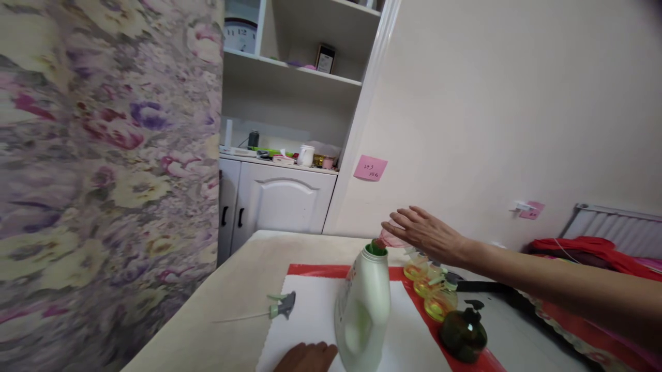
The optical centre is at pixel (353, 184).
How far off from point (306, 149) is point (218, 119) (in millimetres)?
414

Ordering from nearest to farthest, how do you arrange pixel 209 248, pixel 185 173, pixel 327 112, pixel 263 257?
pixel 185 173 < pixel 209 248 < pixel 263 257 < pixel 327 112

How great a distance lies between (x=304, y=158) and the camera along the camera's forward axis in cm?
80.8

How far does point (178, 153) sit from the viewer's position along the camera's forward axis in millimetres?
376

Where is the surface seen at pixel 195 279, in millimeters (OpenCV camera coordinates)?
(-467, 373, 498)

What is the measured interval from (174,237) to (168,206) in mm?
116

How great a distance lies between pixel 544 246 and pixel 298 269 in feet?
4.89

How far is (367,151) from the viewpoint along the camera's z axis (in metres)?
0.77

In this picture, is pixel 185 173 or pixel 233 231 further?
pixel 233 231

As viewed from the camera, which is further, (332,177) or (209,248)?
(332,177)

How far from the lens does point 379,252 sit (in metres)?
0.38

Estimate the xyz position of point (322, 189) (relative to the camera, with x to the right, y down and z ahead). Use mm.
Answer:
(-145, 32, 803)

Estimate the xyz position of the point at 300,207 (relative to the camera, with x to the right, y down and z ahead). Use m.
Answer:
(-0.258, 0.153, 0.824)

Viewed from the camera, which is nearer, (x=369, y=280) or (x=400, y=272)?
(x=369, y=280)

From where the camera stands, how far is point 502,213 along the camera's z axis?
106.5 centimetres

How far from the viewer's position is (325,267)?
60.9 centimetres

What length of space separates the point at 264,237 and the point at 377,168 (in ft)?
2.15

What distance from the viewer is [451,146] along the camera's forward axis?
79.9 cm

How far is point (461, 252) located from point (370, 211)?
25.53 inches

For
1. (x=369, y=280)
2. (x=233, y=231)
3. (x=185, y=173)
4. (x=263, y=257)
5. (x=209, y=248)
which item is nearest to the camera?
(x=369, y=280)

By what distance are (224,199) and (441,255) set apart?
87.9 centimetres

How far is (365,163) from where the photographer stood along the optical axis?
2.593ft

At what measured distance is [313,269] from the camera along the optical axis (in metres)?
0.59
